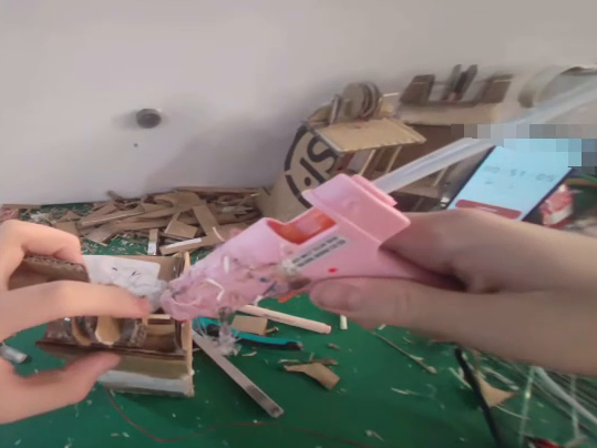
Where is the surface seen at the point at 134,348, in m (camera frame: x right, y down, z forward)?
(-0.071, 0.079, 0.150)

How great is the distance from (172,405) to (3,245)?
281mm

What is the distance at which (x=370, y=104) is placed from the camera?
40.1 cm

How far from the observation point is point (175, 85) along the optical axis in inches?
16.69

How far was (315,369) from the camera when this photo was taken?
1.195ft

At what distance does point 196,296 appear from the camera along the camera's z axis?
0.464 ft

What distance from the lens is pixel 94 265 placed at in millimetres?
177

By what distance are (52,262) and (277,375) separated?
0.29 meters

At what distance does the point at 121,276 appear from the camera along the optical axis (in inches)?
7.00

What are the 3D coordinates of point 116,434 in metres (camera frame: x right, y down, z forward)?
(-0.141, 0.241, 0.261)

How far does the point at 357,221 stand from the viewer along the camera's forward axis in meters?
0.13

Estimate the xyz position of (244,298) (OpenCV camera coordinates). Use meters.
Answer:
(-0.020, 0.040, 0.145)

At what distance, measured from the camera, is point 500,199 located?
0.59 m

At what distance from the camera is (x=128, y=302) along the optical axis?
126 millimetres
